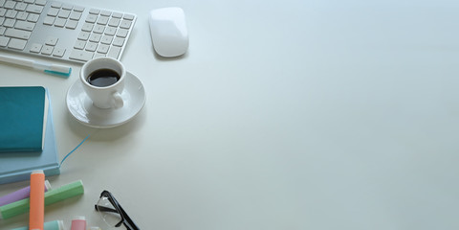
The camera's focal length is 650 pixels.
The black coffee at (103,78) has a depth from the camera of 94.8cm.
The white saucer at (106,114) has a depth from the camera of 95.9cm.
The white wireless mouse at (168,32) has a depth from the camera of 104.6cm.
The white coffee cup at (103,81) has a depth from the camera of 94.5cm.
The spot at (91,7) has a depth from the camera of 106.6cm.
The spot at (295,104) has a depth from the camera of 100.7cm.
